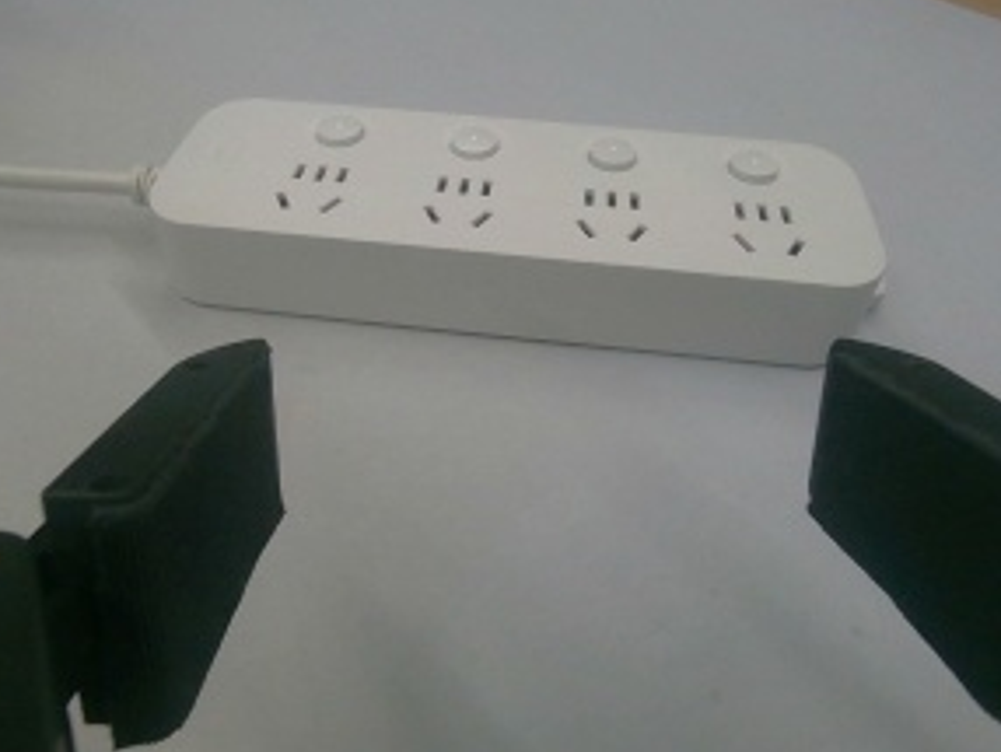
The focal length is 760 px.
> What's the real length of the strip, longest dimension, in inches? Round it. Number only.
8
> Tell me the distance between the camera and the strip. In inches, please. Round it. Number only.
8
